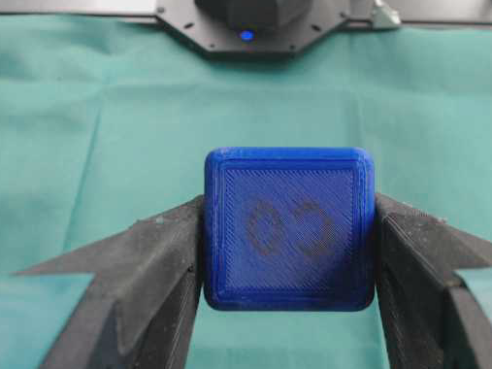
Can the hand, opened 3 inches, get around the blue block? yes
